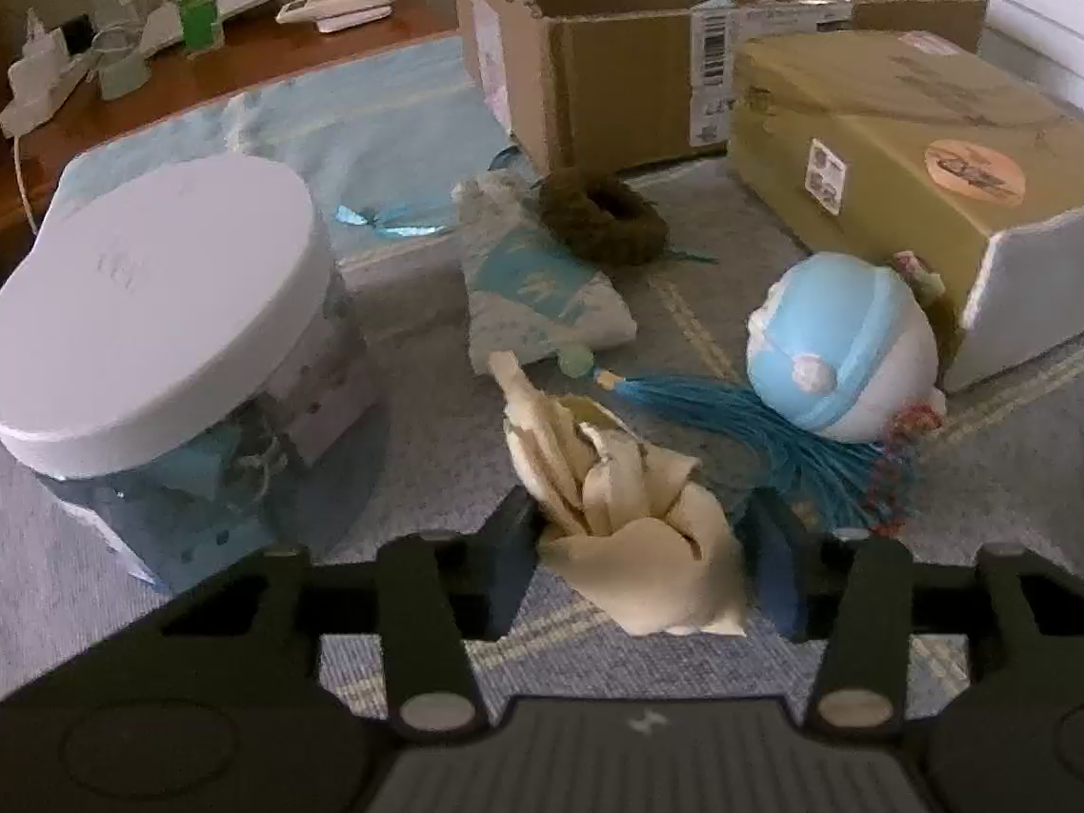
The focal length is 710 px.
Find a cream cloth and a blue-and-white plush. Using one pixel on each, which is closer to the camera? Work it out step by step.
Cream cloth: at (641, 539), depth ≈ 13.0 cm
Blue-and-white plush: at (842, 354), depth ≈ 15.7 cm
Comparison: 13.0 < 15.7
Closer: cream cloth
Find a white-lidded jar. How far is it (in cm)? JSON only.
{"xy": [170, 359], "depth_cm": 11.1}
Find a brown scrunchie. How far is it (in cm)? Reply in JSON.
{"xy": [609, 226], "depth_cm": 21.3}
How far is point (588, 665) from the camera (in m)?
0.141
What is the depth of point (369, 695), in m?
0.133
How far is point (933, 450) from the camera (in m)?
0.180
